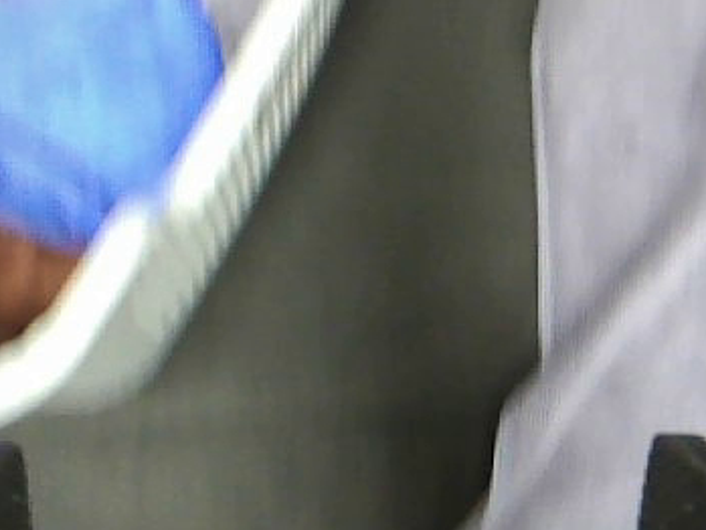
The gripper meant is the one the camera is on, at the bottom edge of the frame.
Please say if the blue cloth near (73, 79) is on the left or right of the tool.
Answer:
Left
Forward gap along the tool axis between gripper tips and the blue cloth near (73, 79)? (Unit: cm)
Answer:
About 31.9 cm
